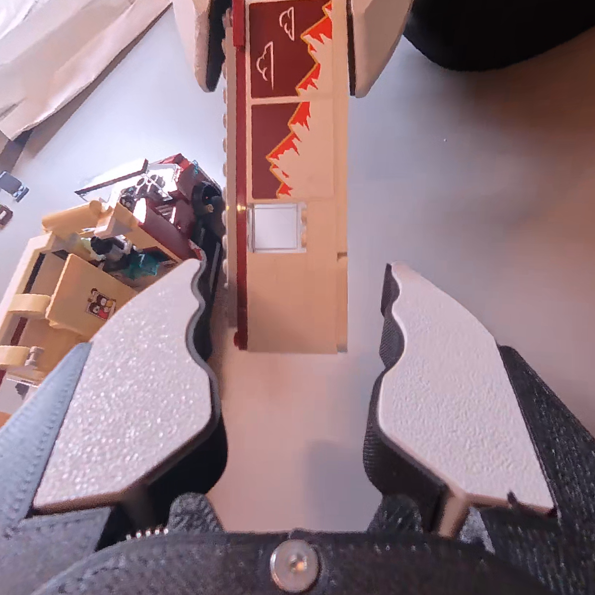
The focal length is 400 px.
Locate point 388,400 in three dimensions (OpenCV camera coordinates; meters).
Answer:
(0.018, 0.020, 0.078)

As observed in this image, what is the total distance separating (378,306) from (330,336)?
0.189ft

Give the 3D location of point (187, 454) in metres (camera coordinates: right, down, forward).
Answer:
(-0.019, 0.026, 0.068)

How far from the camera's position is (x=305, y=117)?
124 millimetres

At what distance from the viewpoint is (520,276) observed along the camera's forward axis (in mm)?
157

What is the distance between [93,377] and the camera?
3.22 inches

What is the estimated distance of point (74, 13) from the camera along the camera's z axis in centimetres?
43.0

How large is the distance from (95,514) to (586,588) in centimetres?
6.8

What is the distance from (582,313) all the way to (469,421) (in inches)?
3.89

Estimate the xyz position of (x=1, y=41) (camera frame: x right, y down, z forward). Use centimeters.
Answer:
(-29.9, -25.7, 40.0)

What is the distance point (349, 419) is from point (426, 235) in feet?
0.290

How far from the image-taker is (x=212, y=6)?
12.5 centimetres

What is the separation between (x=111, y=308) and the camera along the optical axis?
0.196 metres

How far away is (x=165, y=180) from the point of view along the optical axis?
0.706 feet

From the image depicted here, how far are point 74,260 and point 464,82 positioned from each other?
21.6 cm

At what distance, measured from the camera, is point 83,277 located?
184mm

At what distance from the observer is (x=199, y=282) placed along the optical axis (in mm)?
116
